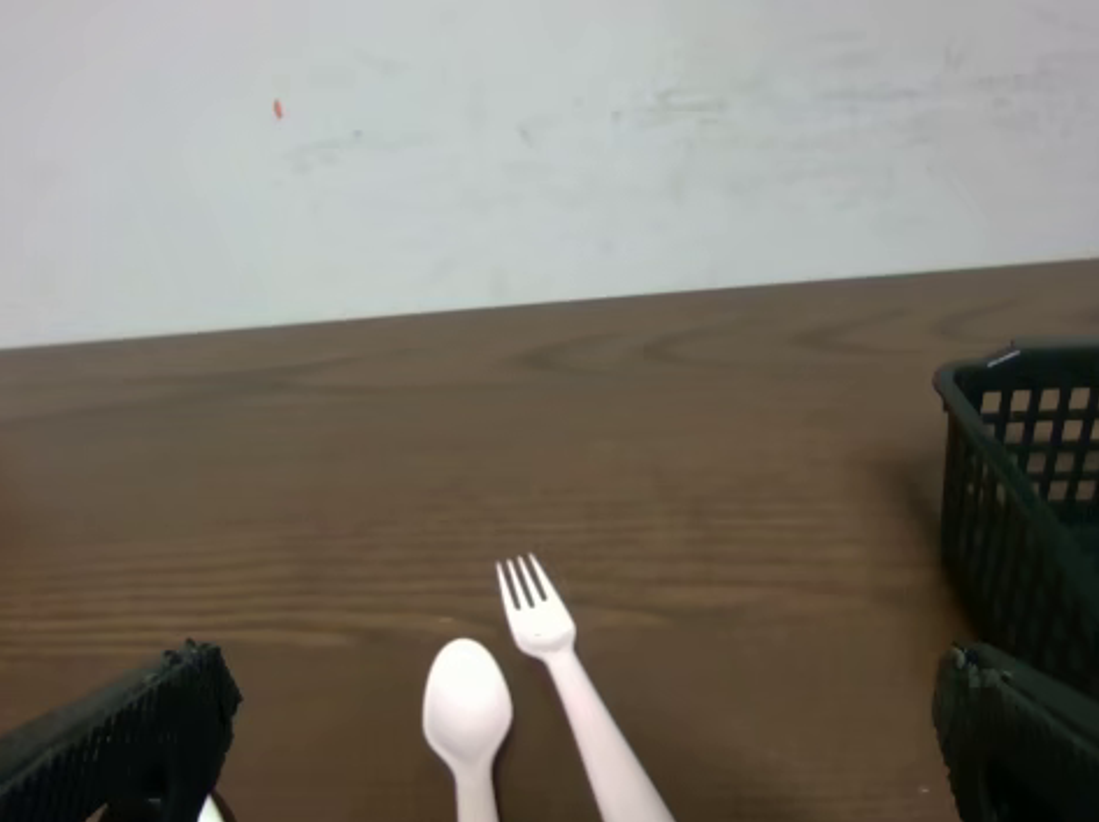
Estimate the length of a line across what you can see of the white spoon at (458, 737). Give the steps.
Real size ~ 2.9 cm
Endpoints: (426, 737), (505, 737)
Apparent size = 505 - 426 = 79 px
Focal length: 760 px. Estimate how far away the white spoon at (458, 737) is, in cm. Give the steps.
Distance from the camera = focal length * real size / apparent size = 760 * 2.9 / 79 = 27.9 cm
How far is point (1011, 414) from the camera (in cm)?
31.2
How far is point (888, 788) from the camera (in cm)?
25.0
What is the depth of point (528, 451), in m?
0.436
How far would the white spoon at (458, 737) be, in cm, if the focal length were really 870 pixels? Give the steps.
Distance from the camera = focal length * real size / apparent size = 870 * 2.9 / 79 = 31.9 cm
